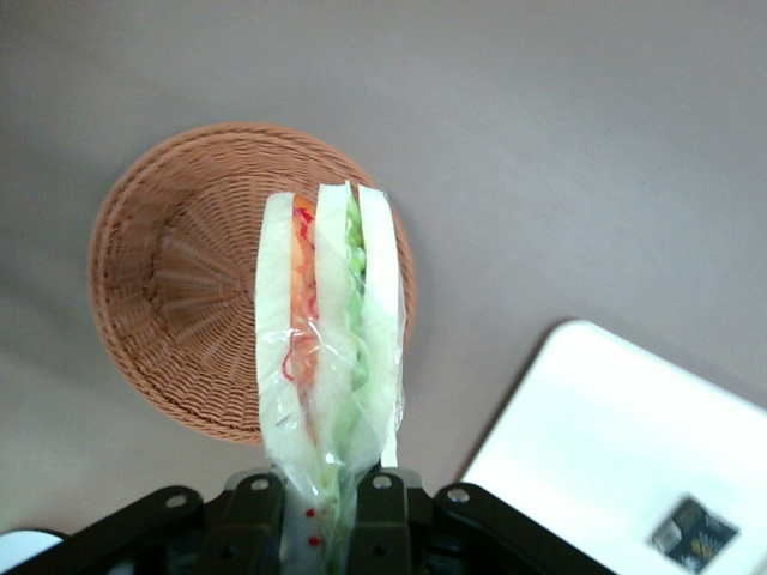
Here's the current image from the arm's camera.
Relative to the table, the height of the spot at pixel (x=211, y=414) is 46 mm.
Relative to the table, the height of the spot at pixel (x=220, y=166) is 25 mm.
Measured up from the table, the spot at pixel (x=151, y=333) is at 27 mm.
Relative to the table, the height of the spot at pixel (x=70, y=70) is 0 mm.
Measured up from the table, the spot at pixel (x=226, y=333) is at 17 mm.
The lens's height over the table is 461 mm.
